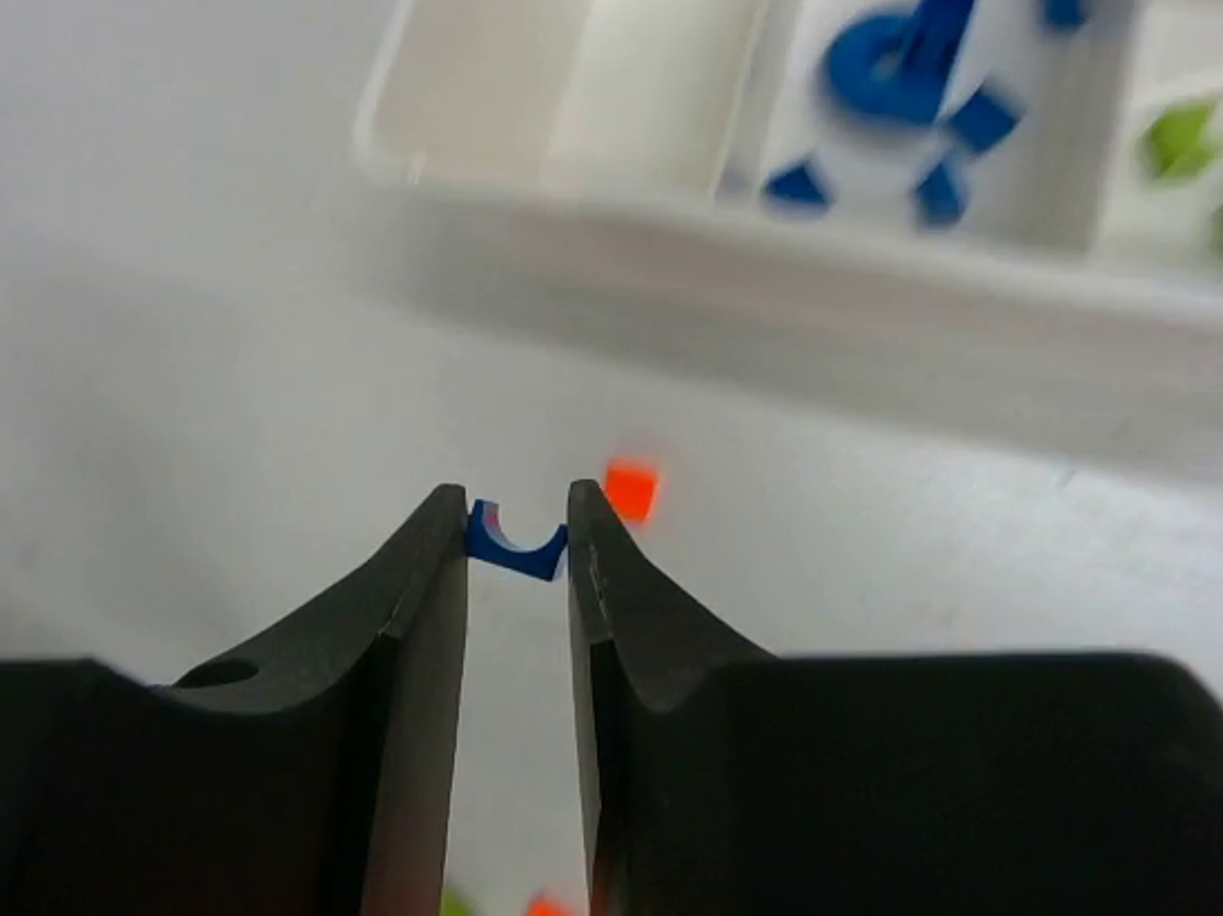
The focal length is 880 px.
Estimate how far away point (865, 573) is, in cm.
25.3
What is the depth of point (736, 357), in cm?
27.7
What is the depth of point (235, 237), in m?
0.338
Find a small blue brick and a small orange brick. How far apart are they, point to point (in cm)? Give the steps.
Small blue brick: pixel (983, 119), depth ≈ 26.0 cm
Small orange brick: pixel (631, 482), depth ≈ 27.3 cm
Offset in the image plane ≈ 15.0 cm
Depth offset = 27.3 - 26.0 = 1.3 cm
Total distance = sqrt(offset in the image plane^2 + depth offset^2) = sqrt(15.0^2 + 1.3^2) = 15.1 cm
